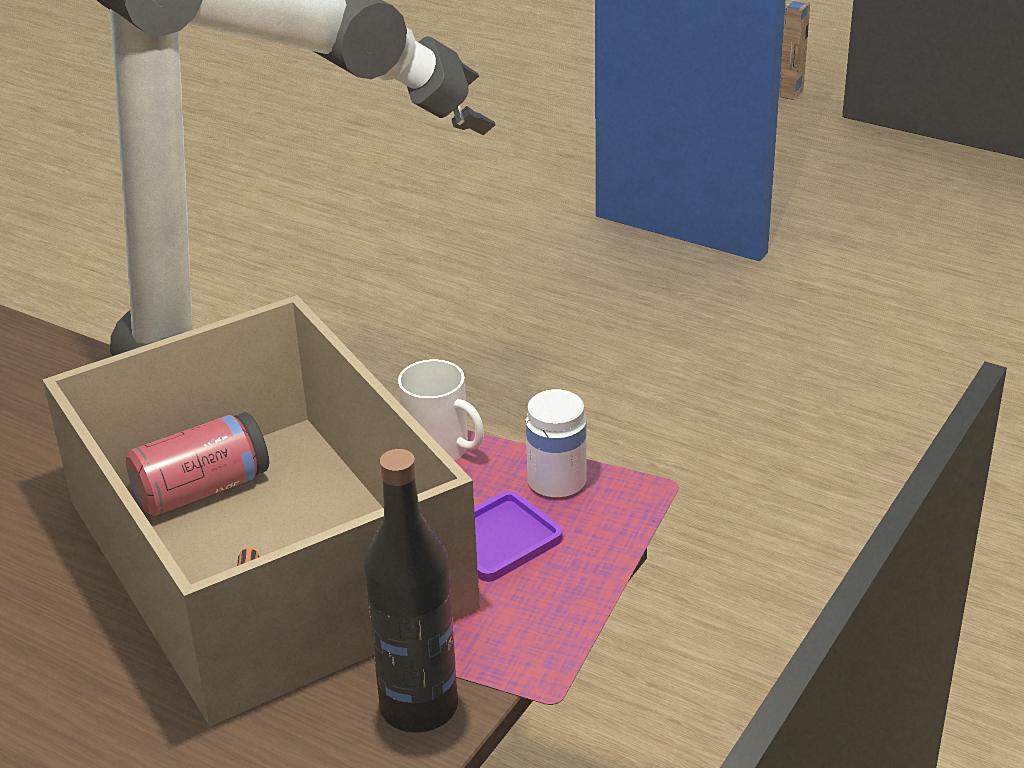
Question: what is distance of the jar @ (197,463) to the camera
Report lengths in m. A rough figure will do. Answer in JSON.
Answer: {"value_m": 1.8}

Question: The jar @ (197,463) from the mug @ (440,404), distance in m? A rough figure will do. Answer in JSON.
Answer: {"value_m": 0.3}

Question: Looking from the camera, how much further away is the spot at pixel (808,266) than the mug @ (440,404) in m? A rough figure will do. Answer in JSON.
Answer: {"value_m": 1.8}

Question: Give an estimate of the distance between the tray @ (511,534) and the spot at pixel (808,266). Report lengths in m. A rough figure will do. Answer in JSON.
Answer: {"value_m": 2.0}

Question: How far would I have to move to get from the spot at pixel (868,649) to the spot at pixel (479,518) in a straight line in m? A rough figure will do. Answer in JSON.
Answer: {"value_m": 0.6}

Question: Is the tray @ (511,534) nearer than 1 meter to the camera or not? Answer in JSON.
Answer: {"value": false}

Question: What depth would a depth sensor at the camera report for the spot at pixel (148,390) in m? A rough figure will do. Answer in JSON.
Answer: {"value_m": 1.8}

